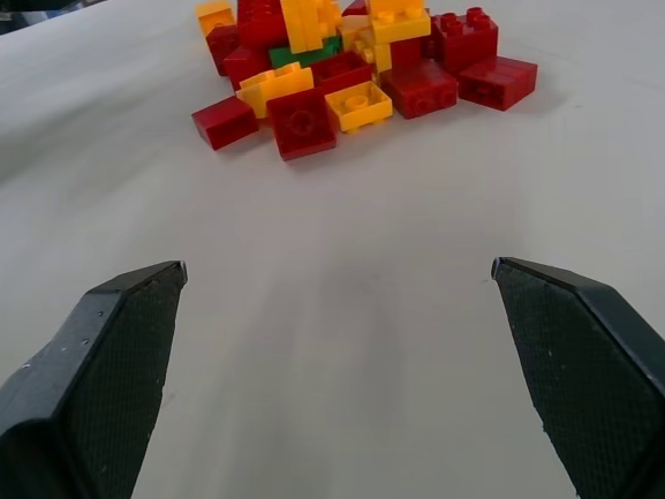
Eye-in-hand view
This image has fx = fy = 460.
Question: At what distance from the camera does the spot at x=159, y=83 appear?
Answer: 357 millimeters

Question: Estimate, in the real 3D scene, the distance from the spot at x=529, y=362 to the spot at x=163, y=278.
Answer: 74 millimeters

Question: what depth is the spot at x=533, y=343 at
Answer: 88 millimeters

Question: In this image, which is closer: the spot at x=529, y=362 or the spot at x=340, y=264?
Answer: the spot at x=529, y=362

